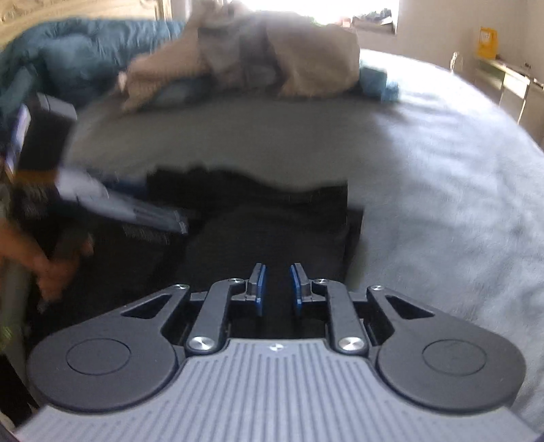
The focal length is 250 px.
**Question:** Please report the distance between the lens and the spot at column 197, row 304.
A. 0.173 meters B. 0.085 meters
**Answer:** B

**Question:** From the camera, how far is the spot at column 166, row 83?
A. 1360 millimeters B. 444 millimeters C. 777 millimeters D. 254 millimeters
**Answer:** B

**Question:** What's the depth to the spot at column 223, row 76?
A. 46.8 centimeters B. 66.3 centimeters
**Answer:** A

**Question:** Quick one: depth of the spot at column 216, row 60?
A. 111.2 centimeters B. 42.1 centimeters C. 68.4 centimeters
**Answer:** B

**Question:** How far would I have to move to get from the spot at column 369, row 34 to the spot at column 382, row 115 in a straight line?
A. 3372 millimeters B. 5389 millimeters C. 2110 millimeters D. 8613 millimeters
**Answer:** C

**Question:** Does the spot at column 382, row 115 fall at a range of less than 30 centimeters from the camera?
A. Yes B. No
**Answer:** B

